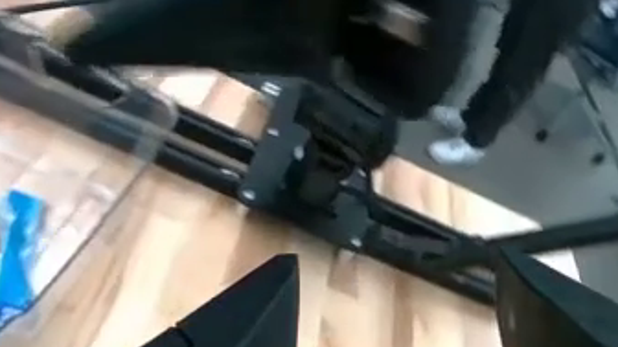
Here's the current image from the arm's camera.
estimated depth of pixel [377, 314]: 0.53m
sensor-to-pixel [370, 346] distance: 0.50m
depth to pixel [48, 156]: 0.51m
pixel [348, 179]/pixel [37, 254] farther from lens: pixel [348, 179]
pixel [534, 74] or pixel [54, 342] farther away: pixel [534, 74]
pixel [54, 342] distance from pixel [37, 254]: 0.07m
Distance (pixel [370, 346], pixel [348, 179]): 0.17m
